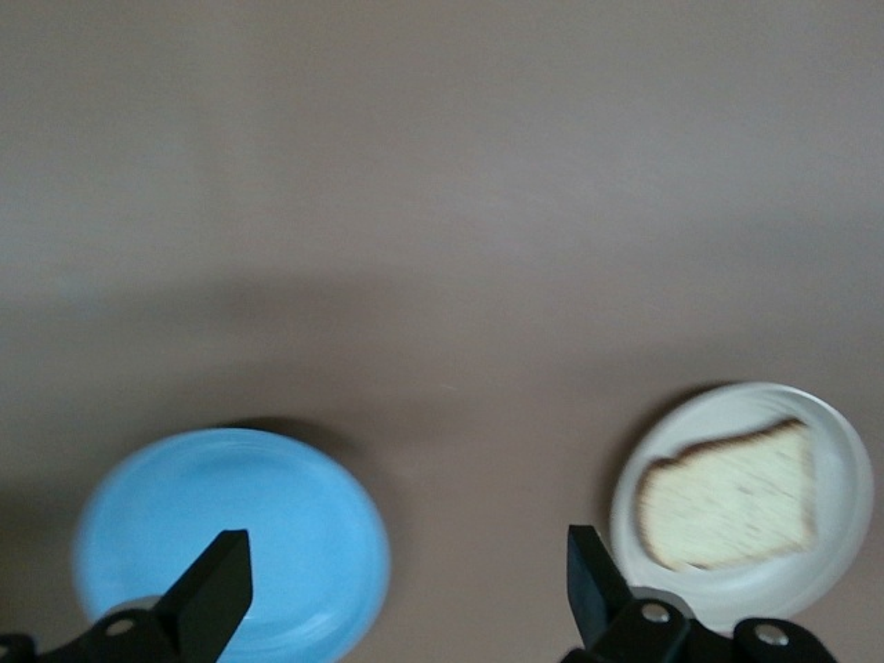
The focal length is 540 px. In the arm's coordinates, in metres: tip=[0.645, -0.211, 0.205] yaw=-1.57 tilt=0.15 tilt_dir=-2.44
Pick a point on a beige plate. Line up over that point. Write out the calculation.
Beige plate: at (850, 497)
Spot straight below the gripper: (400, 364)
Error right in the image ≈ 0.344 m
Error up in the image ≈ -0.120 m
Image right, in the arm's axes = (cos(yaw), sin(yaw)) = (cos(-1.57), sin(-1.57)) = (0.001, -1.000)
Image up, in the arm's axes = (-sin(yaw), cos(yaw)) = (1.000, 0.001)
Move = error right * image right + error up * image up = 0.344 * (0.001, -1.000) + (-0.120) * (1.000, 0.001) = (-0.120, -0.344) m
New position = tip + move = (0.645, -0.211) + (-0.120, -0.344) = (0.525, -0.555) m
Distance to move = sqrt((-0.120)^2 + (-0.344)^2) = 0.364 m
Already lined up (within 0.02 m)? 0.364 >= 0.02, so no
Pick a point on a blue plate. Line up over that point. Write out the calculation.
Blue plate: at (207, 504)
Spot straight below the gripper: (400, 364)
Error right in the image ≈ -0.139 m
Error up in the image ≈ -0.093 m
Image right, in the arm's axes = (cos(yaw), sin(yaw)) = (cos(-1.57), sin(-1.57)) = (0.001, -1.000)
Image up, in the arm's axes = (-sin(yaw), cos(yaw)) = (1.000, 0.001)
Move = error right * image right + error up * image up = -0.139 * (0.001, -1.000) + (-0.093) * (1.000, 0.001) = (-0.093, 0.139) m
New position = tip + move = (0.645, -0.211) + (-0.093, 0.139) = (0.552, -0.072) m
Distance to move = sqrt((-0.093)^2 + 0.139^2) = 0.167 m
Already lined up (within 0.02 m)? 0.167 >= 0.02, so no
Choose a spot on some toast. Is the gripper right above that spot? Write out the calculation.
Toast: at (731, 497)
Spot straight below the gripper: (400, 364)
Error right in the image ≈ 0.249 m
Error up in the image ≈ -0.115 m
Image right, in the arm's axes = (cos(yaw), sin(yaw)) = (cos(-1.57), sin(-1.57)) = (0.001, -1.000)
Image up, in the arm's axes = (-sin(yaw), cos(yaw)) = (1.000, 0.001)
Move = error right * image right + error up * image up = 0.249 * (0.001, -1.000) + (-0.115) * (1.000, 0.001) = (-0.115, -0.249) m
New position = tip + move = (0.645, -0.211) + (-0.115, -0.249) = (0.530, -0.460) m
Distance to move = sqrt((-0.115)^2 + (-0.249)^2) = 0.274 m
Lined up (within 0.02 m)? 0.274 >= 0.02, so no
